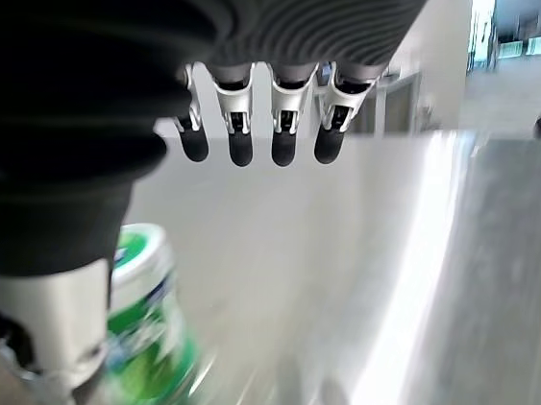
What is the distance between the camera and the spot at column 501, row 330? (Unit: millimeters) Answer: 252 mm
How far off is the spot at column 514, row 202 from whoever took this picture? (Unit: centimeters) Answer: 36.9 cm
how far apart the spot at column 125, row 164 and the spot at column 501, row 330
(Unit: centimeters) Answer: 31.3 cm
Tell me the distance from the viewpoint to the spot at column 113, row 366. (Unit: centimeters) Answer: 17.4 cm
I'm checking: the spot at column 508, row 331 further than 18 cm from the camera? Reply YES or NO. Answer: YES
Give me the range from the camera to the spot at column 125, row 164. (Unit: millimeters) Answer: 54 mm
